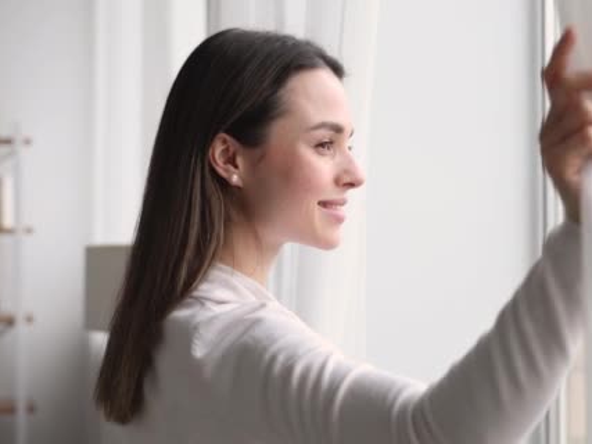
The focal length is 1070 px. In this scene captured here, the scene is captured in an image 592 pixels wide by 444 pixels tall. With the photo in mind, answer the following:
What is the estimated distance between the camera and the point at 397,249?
267cm

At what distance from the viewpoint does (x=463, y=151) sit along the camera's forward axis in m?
2.63

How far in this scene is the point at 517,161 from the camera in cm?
259

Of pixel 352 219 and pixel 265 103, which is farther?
pixel 352 219

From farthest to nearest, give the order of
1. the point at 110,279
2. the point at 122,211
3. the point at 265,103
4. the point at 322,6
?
the point at 122,211 → the point at 110,279 → the point at 322,6 → the point at 265,103

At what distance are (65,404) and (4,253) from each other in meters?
0.86

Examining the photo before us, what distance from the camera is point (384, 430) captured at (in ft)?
2.74

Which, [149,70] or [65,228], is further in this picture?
[65,228]

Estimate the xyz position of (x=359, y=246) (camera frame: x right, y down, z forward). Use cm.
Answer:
(12, 5, 206)

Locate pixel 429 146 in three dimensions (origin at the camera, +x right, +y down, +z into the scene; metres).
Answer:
(0.33, -0.19, 2.64)

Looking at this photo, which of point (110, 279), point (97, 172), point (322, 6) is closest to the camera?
point (322, 6)

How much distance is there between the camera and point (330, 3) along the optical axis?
2.01 meters

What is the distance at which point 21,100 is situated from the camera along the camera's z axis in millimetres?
5676

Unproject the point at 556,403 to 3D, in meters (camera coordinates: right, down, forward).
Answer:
(0.61, 0.43, 2.49)

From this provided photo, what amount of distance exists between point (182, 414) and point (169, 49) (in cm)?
268

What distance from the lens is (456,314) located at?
104 inches

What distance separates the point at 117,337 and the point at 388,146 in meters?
1.45

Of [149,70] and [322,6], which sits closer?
[322,6]

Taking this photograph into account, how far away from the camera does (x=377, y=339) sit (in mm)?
2685

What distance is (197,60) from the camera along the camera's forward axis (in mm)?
1308

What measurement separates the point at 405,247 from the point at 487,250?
0.20m

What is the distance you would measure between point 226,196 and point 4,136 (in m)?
4.52

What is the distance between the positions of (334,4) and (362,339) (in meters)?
0.65
